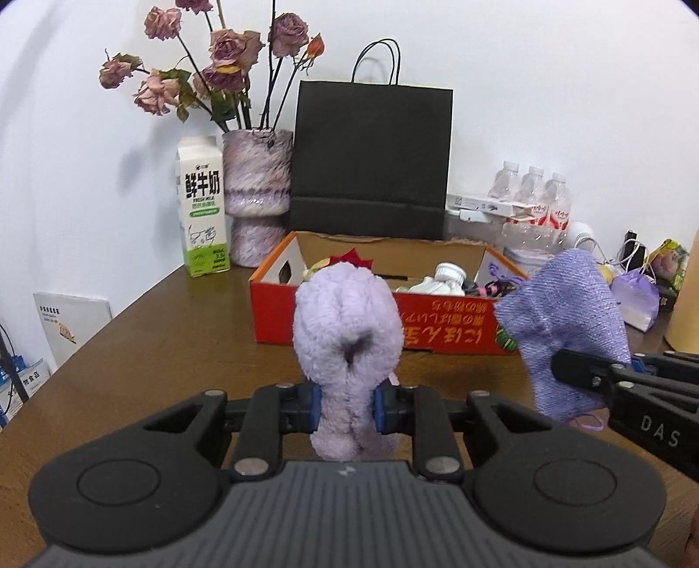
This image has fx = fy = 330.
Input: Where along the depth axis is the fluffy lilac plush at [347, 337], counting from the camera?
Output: 11.3cm
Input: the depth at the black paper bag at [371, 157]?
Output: 48.9cm
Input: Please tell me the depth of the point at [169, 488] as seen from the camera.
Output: 4.6cm
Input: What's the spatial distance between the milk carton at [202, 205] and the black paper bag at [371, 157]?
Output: 28.4cm
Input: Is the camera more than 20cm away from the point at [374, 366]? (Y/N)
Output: N
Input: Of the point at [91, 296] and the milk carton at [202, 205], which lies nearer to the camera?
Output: the milk carton at [202, 205]
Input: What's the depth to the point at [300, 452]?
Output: 21.1cm
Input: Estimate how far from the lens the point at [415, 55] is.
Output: 50.5cm
